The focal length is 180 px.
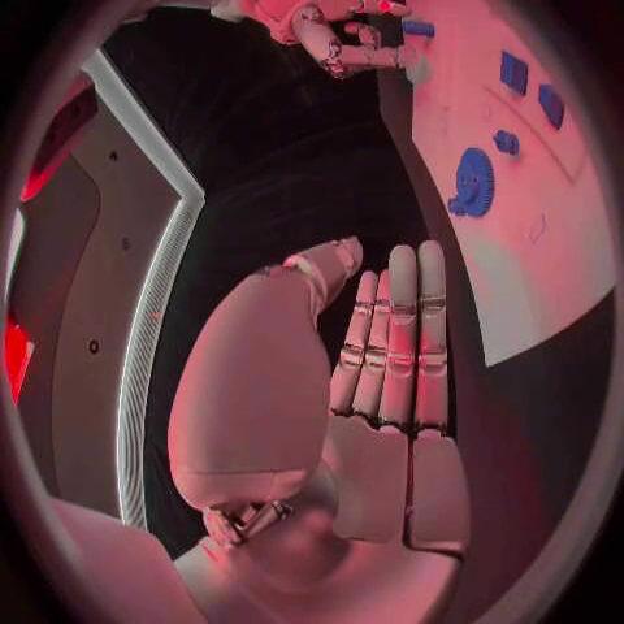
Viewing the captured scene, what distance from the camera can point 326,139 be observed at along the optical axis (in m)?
1.03

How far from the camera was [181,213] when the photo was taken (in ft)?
4.39

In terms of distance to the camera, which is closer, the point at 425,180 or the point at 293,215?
the point at 425,180

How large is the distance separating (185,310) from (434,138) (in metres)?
1.65

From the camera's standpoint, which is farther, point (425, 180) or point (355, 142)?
point (355, 142)

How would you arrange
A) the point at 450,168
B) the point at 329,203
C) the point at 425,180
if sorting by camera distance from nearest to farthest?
1. the point at 450,168
2. the point at 425,180
3. the point at 329,203

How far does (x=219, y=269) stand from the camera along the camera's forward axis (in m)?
1.13

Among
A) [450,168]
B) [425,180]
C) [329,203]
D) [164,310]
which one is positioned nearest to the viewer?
[450,168]

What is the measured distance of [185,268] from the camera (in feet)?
4.48

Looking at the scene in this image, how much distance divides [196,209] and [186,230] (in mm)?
218

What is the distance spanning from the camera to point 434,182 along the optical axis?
0.770ft

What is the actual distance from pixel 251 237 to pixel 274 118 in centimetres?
75.6

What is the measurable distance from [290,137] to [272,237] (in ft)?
2.43

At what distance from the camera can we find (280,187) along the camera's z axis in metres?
1.08

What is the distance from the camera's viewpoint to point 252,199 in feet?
3.83

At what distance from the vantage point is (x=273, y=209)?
1046 millimetres

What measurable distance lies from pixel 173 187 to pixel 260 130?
0.97 meters

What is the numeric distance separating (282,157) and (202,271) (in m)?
0.95

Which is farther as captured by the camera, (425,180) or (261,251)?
(261,251)

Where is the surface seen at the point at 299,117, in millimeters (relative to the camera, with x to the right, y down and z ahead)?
(-104, -1101, 953)

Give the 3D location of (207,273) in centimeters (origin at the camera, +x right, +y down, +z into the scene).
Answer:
(-81.6, -23.4, 118.7)

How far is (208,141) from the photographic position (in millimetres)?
1075

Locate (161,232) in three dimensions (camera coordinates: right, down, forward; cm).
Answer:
(-141.8, -59.5, 120.5)
